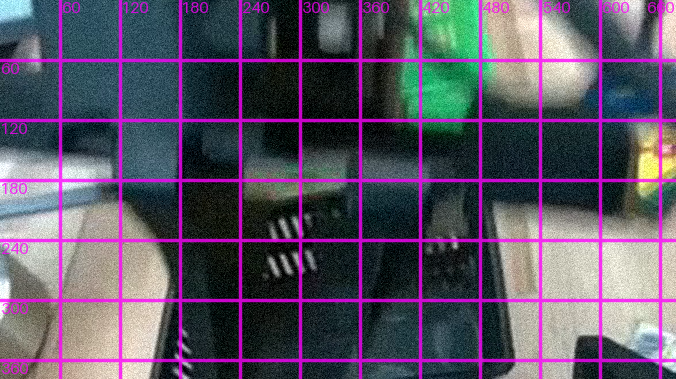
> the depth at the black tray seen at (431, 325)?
363 mm
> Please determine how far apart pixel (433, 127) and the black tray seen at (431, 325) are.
185 mm
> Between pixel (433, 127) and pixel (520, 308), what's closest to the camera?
Pixel (433, 127)
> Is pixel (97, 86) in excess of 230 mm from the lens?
No
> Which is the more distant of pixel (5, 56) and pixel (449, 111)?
Pixel (5, 56)
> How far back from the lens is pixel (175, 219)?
203 mm
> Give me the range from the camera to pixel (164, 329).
338 mm
